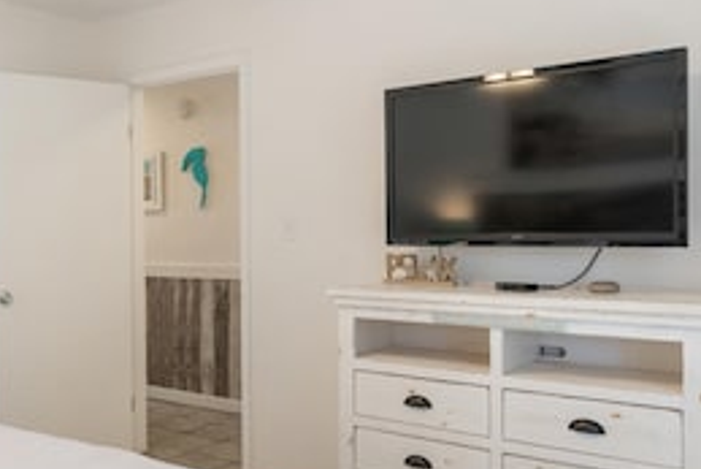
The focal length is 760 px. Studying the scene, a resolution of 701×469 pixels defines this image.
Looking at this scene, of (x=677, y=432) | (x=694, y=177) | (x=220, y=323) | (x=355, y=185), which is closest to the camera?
(x=677, y=432)

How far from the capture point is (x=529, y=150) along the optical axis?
2.75 metres

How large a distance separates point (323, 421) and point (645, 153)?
1.66m

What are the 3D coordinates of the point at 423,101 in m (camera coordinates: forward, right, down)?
(2.93, 0.23, -0.48)

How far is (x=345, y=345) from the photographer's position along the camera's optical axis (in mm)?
2781

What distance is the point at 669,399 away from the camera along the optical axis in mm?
2318

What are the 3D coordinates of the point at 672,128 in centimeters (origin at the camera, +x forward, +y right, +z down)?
(253, 91, -31)

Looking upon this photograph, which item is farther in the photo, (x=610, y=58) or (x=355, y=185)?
(x=355, y=185)

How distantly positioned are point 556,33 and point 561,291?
917mm

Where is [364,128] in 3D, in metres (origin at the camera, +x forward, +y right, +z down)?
(3.30, 0.02, -0.44)

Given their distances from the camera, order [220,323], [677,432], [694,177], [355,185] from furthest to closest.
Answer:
1. [220,323]
2. [355,185]
3. [694,177]
4. [677,432]

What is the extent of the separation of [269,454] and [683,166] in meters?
2.05

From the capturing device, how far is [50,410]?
11.4ft

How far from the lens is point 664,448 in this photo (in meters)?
2.32

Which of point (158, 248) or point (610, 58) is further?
point (158, 248)

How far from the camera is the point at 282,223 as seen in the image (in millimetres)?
3487

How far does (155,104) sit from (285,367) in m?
2.80

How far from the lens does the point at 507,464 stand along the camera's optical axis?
2.51 m

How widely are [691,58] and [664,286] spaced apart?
28.8 inches

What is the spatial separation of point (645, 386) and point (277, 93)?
6.26 feet

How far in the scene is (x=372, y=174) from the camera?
3297mm

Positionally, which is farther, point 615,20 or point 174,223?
point 174,223

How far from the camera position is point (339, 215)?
11.0 ft
